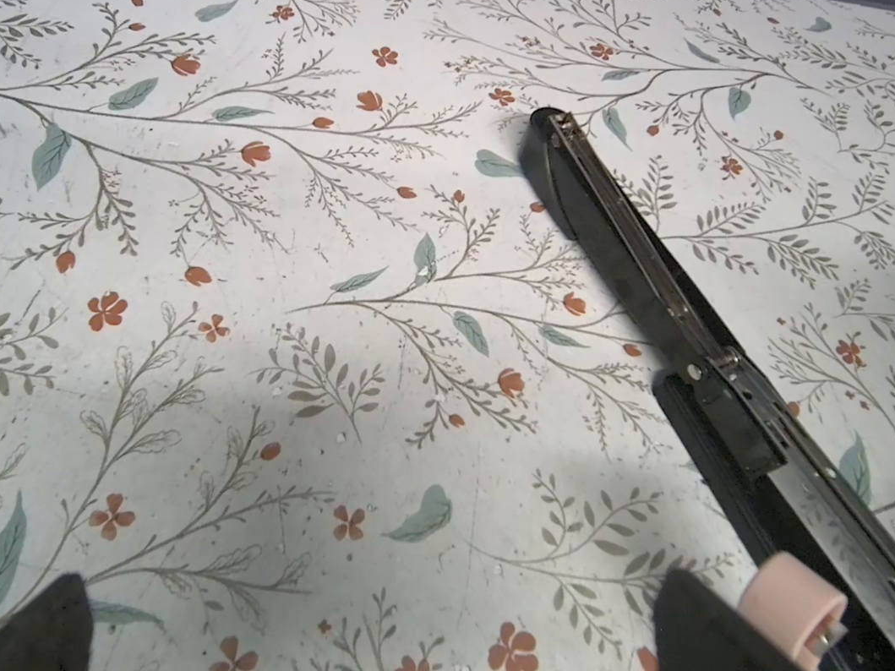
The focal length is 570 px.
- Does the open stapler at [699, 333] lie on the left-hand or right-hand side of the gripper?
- Right.
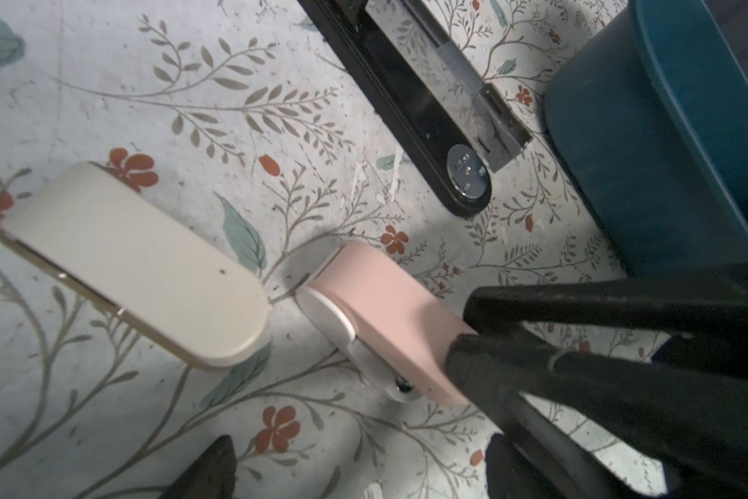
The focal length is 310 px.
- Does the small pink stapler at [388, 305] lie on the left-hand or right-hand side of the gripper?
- Right.
